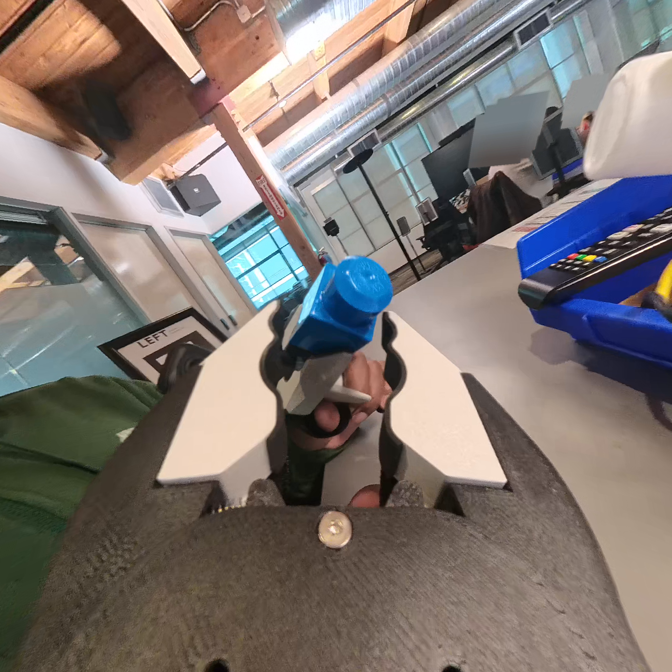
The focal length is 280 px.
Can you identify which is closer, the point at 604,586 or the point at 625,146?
the point at 604,586

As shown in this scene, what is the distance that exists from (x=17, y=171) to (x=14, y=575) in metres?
2.89

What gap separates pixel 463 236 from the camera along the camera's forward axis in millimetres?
3588

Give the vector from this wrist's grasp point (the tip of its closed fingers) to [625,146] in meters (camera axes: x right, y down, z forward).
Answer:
(0.200, -0.114, 0.041)

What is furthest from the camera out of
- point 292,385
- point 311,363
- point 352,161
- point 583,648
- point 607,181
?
point 352,161

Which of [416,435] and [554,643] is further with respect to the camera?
[416,435]

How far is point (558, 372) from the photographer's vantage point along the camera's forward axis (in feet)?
0.75

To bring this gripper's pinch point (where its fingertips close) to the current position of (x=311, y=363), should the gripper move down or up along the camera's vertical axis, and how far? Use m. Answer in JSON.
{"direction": "down", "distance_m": 0.031}

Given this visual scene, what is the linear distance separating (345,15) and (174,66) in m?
1.61

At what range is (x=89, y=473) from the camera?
24.1cm

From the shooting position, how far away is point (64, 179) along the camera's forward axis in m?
2.25

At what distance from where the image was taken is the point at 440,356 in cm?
10.0

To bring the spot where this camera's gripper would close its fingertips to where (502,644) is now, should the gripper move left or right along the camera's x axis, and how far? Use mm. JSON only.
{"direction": "right", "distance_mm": 25}

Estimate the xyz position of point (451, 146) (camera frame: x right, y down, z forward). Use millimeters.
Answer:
(1918, -3152, 4689)

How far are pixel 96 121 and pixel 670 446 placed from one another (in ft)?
12.68

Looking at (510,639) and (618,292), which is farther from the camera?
(618,292)

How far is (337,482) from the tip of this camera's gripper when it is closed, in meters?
0.18

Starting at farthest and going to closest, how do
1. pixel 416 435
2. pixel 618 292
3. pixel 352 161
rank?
pixel 352 161
pixel 618 292
pixel 416 435

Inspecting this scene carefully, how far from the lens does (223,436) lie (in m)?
0.07

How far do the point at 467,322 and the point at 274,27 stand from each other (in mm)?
3052

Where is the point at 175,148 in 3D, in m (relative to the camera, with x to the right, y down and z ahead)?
(-1.654, -1.927, 2.899)

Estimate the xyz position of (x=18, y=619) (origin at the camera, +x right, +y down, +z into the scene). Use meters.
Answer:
(-0.182, 0.162, 0.161)

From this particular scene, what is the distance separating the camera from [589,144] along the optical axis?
23.5 centimetres

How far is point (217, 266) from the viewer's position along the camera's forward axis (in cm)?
417.9

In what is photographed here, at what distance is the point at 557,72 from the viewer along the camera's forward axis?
493.2 cm

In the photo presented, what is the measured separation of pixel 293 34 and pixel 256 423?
3.02 meters

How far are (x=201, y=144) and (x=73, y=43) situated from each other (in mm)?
1827
